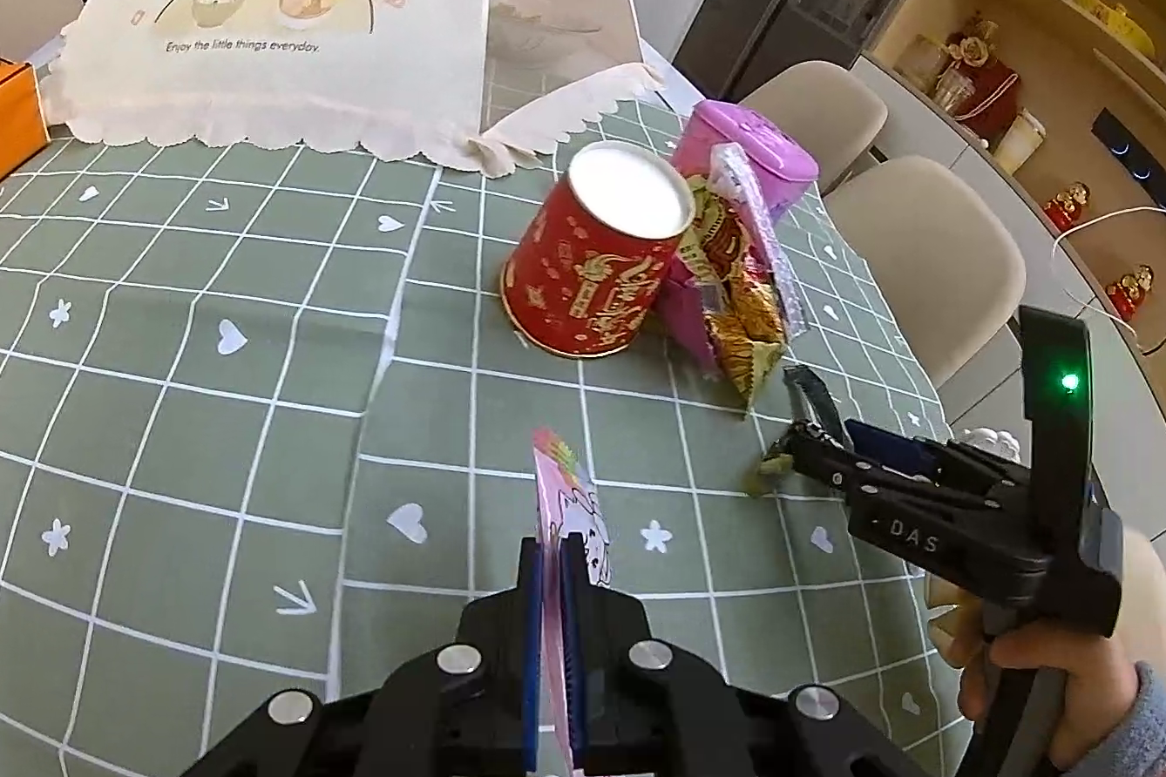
Query: Which lies at a shorter distance from the camera: the can at column 582, row 277 or the paper food cover at column 277, row 10?
[A] the can [B] the paper food cover
Result: [A]
Query: teleop here, will the can at column 582, row 277 fit between the pads at 8.6 cm open?
[A] No [B] Yes
Result: [B]
Query: Depth estimate for the small purple bin, please.
[A] 46.3 cm [B] 27.2 cm
Result: [B]
